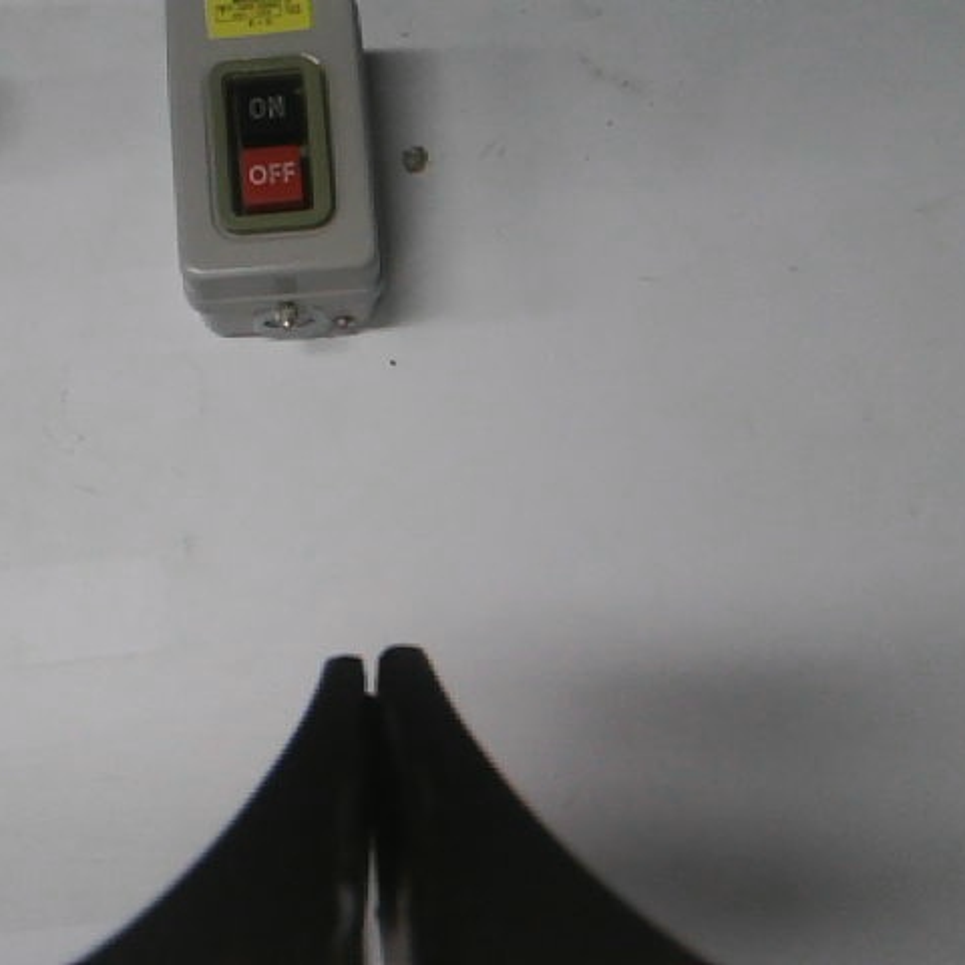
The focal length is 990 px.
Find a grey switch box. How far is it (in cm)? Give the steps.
Location: (274, 189)
Edge pixels: (176, 173), (370, 160)
Size in pixels = √((370 - 176)² + (173 - 160)²) = 194 px
Real size ≈ 5.6 cm
Depth = focal length · real size / size in pixels = 990 · 5.6 / 194 = 28.6 cm
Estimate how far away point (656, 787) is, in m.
0.29
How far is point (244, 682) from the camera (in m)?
0.30
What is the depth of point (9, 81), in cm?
34.2
